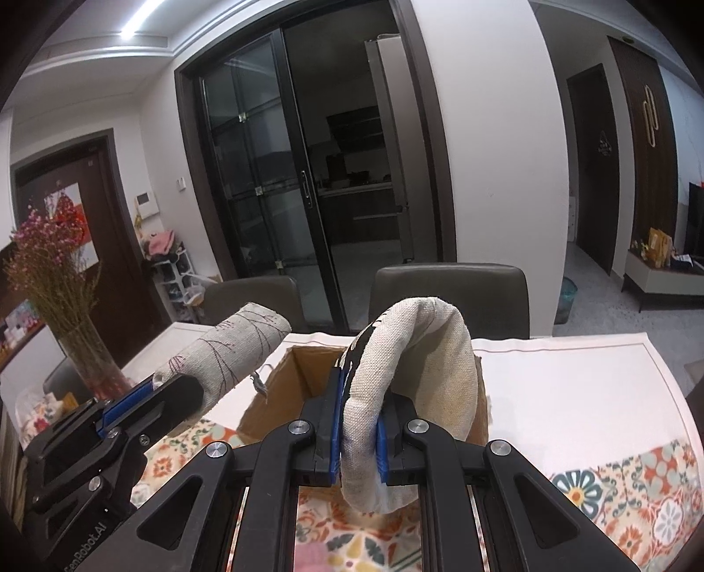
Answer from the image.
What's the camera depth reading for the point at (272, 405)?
About 290 mm
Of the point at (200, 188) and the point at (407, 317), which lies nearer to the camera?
The point at (407, 317)
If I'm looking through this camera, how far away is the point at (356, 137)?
About 2974 mm
